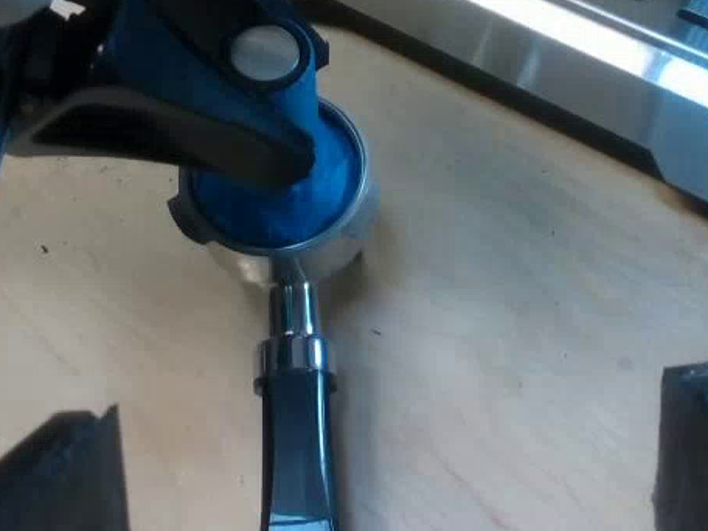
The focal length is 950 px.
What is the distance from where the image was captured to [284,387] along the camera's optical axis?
0.29 metres

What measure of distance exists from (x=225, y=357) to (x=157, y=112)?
0.430ft

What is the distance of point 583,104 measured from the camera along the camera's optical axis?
33.7cm

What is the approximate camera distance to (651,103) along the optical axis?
0.32 m

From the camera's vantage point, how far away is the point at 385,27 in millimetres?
377

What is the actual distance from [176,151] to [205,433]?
0.370ft

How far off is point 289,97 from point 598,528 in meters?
0.16

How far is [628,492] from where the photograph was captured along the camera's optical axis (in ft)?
0.98

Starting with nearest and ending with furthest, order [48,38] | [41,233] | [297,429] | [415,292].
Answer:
[48,38], [297,429], [415,292], [41,233]

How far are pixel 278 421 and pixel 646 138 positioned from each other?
0.16 metres

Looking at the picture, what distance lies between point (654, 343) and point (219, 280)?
6.08 inches

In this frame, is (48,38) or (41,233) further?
(41,233)

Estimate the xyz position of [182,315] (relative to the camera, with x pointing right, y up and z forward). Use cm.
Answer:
(-6.1, -1.8, 34.1)

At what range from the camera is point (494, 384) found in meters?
0.32

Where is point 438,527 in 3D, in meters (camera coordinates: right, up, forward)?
(0.026, -0.081, 0.297)

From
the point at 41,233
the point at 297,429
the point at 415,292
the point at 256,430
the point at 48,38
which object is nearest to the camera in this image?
the point at 48,38

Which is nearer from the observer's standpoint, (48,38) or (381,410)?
(48,38)

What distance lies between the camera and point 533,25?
330 millimetres

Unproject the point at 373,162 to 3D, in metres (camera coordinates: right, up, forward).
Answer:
(0.008, 0.040, 0.368)

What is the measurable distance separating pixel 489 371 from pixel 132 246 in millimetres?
141

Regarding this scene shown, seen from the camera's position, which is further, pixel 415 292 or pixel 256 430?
pixel 415 292

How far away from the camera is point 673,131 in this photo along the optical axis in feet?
1.05

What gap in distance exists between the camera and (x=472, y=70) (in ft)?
1.19
